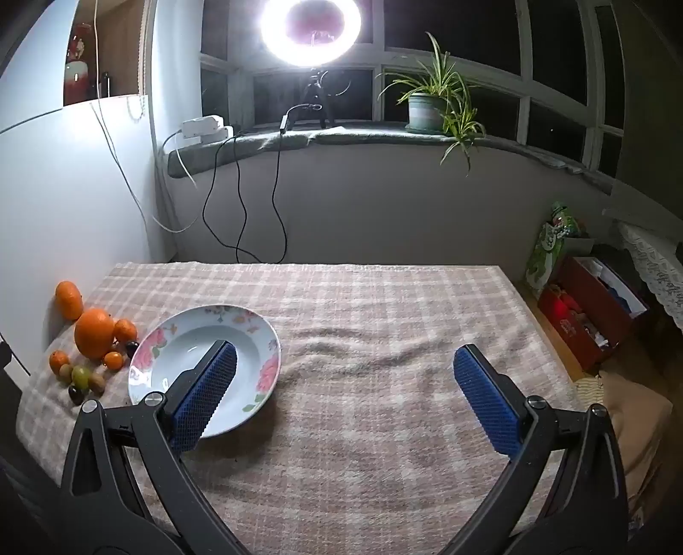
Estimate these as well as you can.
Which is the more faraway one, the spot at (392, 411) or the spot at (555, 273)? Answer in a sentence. Given the spot at (392, 411) and the spot at (555, 273), the farther one from the lens is the spot at (555, 273).
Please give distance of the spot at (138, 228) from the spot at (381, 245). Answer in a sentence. Taking depth into account, the spot at (138, 228) and the spot at (381, 245) are 67.9 centimeters apart.
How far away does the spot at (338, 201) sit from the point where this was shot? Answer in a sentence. The depth of the spot at (338, 201) is 64.8 centimeters.
